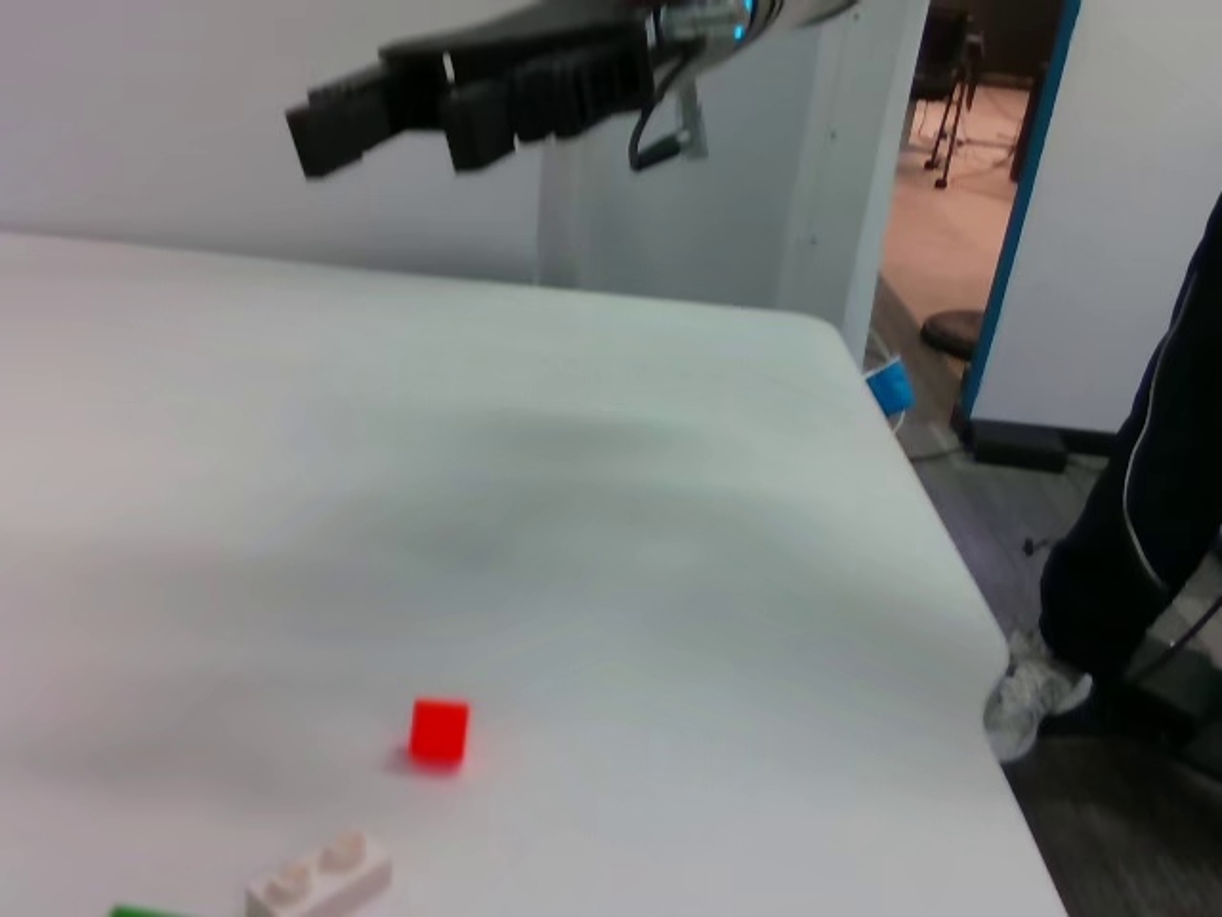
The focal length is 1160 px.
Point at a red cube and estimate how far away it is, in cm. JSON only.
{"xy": [436, 730], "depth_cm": 33.4}
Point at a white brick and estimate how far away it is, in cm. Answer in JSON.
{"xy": [319, 877], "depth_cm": 28.1}
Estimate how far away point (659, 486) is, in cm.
51.6
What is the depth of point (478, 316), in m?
0.70
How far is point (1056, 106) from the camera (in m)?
1.82
